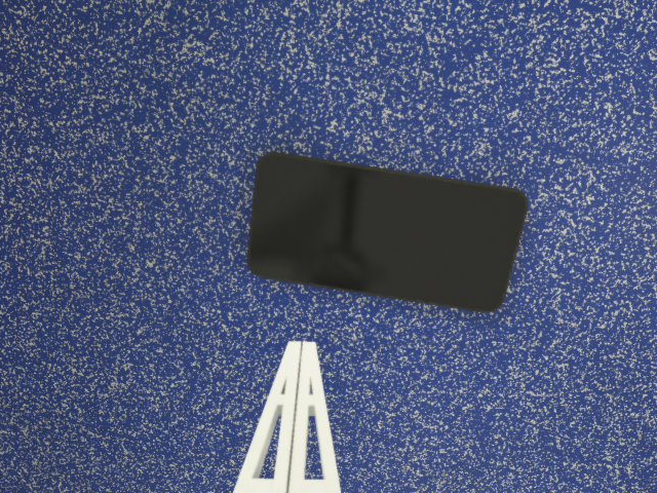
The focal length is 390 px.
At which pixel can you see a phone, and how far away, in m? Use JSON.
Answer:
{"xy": [384, 231], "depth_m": 0.203}

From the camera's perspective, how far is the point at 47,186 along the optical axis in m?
0.218

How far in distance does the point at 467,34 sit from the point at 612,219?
12.3 centimetres

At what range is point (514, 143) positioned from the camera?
0.648 ft

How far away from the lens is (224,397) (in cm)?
24.0

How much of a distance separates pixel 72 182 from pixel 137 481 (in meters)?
0.196

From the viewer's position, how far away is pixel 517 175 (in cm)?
20.1

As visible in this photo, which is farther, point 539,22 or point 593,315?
point 593,315

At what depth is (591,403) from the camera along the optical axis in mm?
226

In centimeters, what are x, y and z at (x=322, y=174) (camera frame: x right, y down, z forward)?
(-0.3, -3.8, 19.9)

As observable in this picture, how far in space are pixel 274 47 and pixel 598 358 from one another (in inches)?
9.75

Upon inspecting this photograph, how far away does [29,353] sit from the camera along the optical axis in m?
0.242

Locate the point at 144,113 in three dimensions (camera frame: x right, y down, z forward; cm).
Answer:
(-9.8, -7.1, 20.6)

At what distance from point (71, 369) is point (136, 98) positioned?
0.170 m

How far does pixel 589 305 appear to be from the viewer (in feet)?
0.699

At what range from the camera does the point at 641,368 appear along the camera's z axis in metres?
0.219
